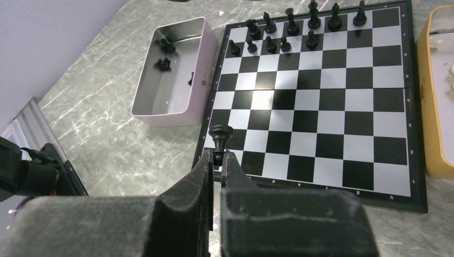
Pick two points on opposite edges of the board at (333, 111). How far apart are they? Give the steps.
Physical size ≈ 28.1 cm
Endpoints: (204, 120), (419, 106)
Size in the image = sqrt((419 - 204)^2 + (120 - 106)^2) = 215 px
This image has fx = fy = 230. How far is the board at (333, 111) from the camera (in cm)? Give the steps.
Depth = focal length * physical size / size in the image = 230 * 28.1 / 215 = 30.1 cm
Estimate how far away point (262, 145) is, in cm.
31.7
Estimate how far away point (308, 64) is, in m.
0.336
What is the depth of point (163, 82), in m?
0.459
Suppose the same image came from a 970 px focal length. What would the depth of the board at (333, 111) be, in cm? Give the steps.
Depth = focal length * physical size / size in the image = 970 * 28.1 / 215 = 126.8 cm
